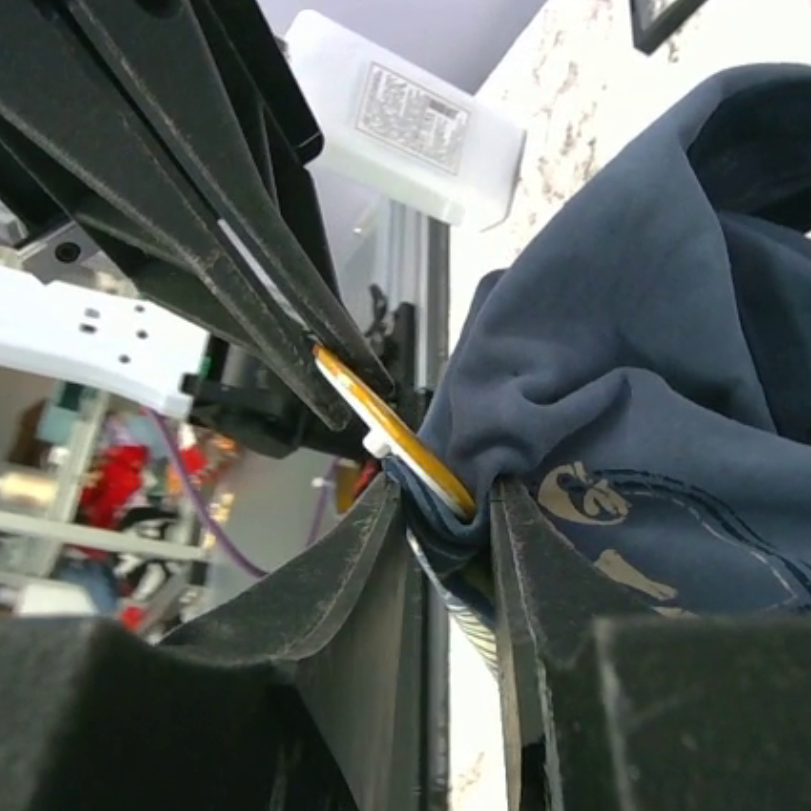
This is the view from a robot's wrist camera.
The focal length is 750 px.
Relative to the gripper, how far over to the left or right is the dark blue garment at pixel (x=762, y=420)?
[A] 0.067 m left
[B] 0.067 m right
[B]
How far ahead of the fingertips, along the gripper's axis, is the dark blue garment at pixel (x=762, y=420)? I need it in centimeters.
1.7 cm
